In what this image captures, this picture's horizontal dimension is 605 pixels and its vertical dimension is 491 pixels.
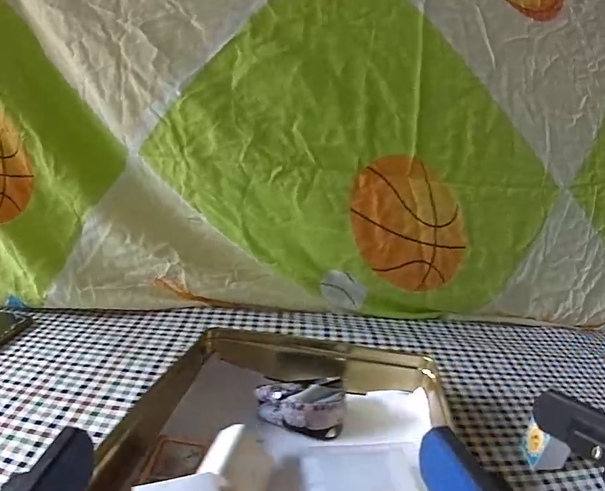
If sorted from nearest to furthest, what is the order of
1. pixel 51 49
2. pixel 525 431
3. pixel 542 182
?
pixel 525 431, pixel 51 49, pixel 542 182

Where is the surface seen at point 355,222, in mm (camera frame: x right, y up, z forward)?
(60, 27, 453)

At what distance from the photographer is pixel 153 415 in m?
0.236

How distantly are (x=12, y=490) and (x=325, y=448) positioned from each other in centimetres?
22.9

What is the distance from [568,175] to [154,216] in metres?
0.551

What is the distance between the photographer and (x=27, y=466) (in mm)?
192

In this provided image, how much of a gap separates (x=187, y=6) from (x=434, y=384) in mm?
440

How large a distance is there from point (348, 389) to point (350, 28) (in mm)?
377

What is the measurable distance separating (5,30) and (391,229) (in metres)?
0.542

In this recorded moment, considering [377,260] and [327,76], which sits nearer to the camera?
[327,76]

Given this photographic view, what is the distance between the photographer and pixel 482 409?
324 mm

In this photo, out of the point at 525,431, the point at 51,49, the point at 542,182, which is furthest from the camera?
the point at 542,182

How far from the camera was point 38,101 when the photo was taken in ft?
1.243

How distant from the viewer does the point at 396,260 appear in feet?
1.535

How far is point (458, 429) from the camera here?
29.2cm

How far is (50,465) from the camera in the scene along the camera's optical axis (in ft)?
0.225

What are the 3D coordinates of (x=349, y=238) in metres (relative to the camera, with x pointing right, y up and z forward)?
(0.054, 0.009, 0.458)

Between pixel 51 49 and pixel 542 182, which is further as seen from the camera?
pixel 542 182

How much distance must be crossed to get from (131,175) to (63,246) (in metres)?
0.120

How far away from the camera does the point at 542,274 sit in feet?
1.636

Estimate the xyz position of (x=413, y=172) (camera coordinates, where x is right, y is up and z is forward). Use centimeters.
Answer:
(12.8, 8.7, 44.6)

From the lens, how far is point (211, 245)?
461 mm

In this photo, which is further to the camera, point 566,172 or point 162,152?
point 566,172
